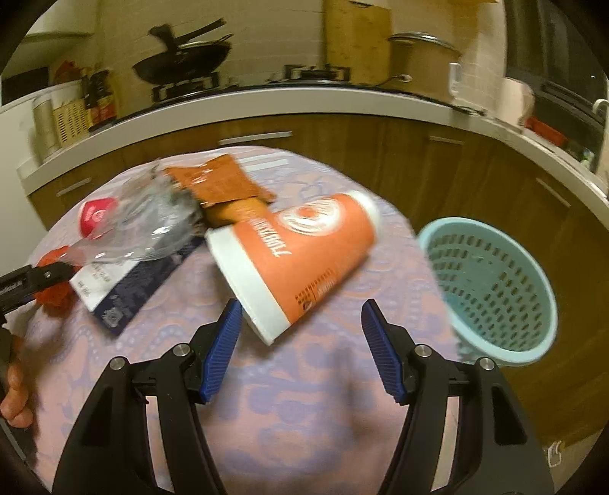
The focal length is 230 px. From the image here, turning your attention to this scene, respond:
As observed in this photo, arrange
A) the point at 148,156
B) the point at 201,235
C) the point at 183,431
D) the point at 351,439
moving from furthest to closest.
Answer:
1. the point at 148,156
2. the point at 201,235
3. the point at 351,439
4. the point at 183,431

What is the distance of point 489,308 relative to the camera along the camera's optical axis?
1.155ft

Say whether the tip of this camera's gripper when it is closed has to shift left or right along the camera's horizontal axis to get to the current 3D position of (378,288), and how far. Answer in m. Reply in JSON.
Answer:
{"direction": "right", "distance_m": 0.057}

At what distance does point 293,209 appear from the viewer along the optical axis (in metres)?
0.159

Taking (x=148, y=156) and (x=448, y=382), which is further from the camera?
(x=148, y=156)

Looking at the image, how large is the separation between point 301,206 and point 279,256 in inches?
1.90

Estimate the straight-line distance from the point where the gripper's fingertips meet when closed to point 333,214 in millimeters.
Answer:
68

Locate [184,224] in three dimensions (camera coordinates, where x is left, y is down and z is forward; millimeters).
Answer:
(86, -17, 153)

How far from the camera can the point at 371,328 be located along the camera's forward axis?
10.1cm

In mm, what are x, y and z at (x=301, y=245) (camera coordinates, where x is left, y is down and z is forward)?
(1, -1, 136)

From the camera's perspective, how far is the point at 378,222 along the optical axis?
0.573 ft

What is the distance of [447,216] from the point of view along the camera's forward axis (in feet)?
2.319

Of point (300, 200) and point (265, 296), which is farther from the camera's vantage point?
point (300, 200)

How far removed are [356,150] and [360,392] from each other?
0.494m

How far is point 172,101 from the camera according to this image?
0.429 meters

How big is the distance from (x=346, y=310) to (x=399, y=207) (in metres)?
0.561

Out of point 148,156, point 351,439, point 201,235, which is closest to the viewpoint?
point 351,439

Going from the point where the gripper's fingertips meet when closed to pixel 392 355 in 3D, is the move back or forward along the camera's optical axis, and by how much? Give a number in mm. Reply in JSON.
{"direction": "back", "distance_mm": 54}

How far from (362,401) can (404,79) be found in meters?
0.819

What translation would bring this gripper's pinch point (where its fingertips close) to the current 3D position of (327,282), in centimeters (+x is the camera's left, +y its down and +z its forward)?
(-1.3, -1.5, 1.5)

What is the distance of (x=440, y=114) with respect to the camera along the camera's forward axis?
1.437 feet

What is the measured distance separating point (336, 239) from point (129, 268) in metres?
0.151

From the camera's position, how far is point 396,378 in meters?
0.067

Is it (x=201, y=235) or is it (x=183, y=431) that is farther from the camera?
(x=201, y=235)

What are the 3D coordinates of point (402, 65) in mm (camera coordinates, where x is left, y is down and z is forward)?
(-320, -594, 539)

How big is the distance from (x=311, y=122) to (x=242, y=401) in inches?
18.58

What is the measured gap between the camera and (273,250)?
12.8cm
